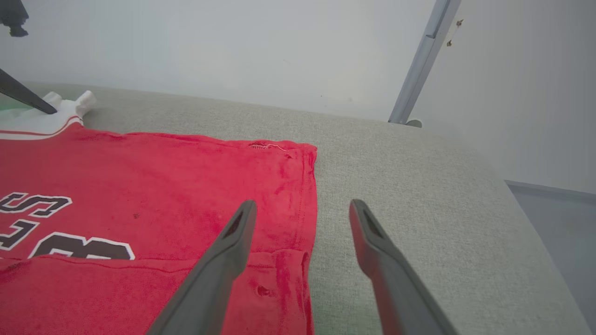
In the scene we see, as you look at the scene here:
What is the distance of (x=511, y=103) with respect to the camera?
54.8 centimetres

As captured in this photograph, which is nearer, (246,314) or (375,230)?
(375,230)

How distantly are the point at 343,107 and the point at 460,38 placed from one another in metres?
0.27

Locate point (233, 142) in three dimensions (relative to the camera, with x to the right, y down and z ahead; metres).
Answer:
(-0.077, -0.029, 0.277)

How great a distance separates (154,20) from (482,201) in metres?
0.63

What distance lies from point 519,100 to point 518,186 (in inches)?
14.18

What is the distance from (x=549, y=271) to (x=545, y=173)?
73.8 cm

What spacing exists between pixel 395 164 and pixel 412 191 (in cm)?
5.0

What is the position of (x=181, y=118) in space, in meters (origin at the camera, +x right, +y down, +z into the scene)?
(-0.160, -0.067, 0.317)

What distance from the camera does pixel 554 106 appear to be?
543 millimetres

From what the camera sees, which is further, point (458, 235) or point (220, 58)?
point (220, 58)

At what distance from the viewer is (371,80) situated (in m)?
0.51

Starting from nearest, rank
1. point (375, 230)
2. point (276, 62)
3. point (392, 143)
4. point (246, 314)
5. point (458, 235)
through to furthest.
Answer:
point (375, 230), point (246, 314), point (458, 235), point (392, 143), point (276, 62)

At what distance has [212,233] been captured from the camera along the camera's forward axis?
19.6 centimetres

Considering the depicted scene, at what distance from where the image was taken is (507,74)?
50.0cm

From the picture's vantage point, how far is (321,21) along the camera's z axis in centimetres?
43.5

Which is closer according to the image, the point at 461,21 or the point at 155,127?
the point at 155,127

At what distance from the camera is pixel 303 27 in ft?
1.46

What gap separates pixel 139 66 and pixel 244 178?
0.48 metres

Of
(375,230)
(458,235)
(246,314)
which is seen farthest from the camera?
(458,235)

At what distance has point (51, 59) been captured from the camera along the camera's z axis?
515 mm

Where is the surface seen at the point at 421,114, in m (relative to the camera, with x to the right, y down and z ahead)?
(0.316, -0.134, 0.581)

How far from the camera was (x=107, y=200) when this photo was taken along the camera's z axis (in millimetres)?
208
